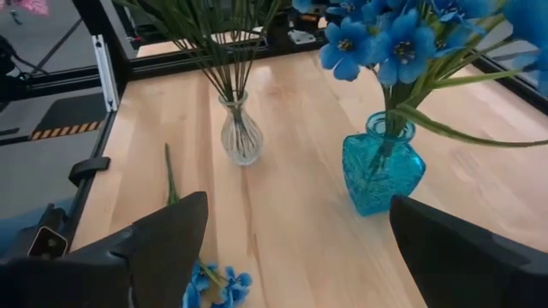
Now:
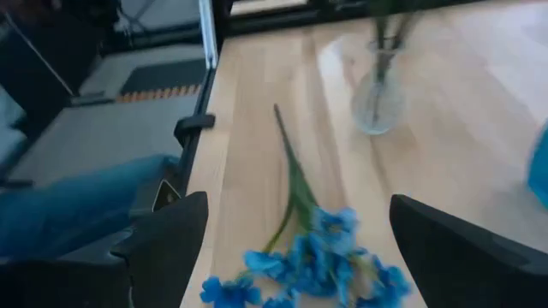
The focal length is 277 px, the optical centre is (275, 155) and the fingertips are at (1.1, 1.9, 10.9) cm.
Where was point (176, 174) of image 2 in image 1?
[66, 218]
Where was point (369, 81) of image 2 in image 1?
[230, 124]
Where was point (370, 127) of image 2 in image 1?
[240, 160]
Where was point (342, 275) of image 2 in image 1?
[198, 288]
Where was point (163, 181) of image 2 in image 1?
[43, 228]
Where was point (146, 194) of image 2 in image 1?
[23, 242]
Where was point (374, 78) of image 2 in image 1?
[233, 121]
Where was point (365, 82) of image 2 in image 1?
[227, 125]
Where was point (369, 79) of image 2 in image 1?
[229, 123]
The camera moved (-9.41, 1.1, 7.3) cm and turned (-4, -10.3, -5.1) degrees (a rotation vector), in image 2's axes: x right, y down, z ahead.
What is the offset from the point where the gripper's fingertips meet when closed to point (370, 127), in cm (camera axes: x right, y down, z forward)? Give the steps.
Match in image 1: (240, 160)
Lens distortion: small
Corrected for the turn = (240, 160) rotated by (4, 10.3, 5.1) degrees = (290, 140)
Disparity in x = 290 - 370 = -80 px
Pixels from centre = 290 - 275 = 15 px
Depth = (focal length * move right - pixels from centre * move ahead) / disparity = (277 * (-9.41) - 15 * 7.3) / (-80) = (-2606.57 - 109.5) / (-80) = -2716.07 / (-80) = 34.0 cm
Right of the camera = (x - centre x) * depth / focal length = (370 - 275) * 34.0 / 277 = 11.7 cm
Down from the camera = (y - centre y) * depth / focal length = (127 - 155) * 34.0 / 277 = -3.4 cm
From the fingertips = (right, down, depth) - fingertips = (11.7, -3.4, 34.0) - (1.1, 1.9, 10.9) = (10.6, -5.3, 23.1) cm
Between the fingers? no
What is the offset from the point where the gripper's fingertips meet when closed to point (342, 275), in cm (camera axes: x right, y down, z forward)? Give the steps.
Match in image 1: (198, 288)
Lens distortion: small
Corrected for the turn = (198, 288) rotated by (4, 10.3, 5.1) degrees = (241, 256)
Disparity in x = 241 - 342 = -101 px
Pixels from centre = 241 - 275 = -34 px
Depth = (focal length * move right - pixels from centre * move ahead) / disparity = (277 * (-9.41) - (-34) * 7.3) / (-101) = (-2606.57 - (-248.2)) / (-101) = -2358.37 / (-101) = 23.4 cm
Right of the camera ~ 5.7 cm
Down from the camera ~ 10.3 cm
From the fingertips = (right, down, depth) - fingertips = (5.7, 10.3, 23.4) - (1.1, 1.9, 10.9) = (4.6, 8.4, 12.5) cm
Between the fingers? no
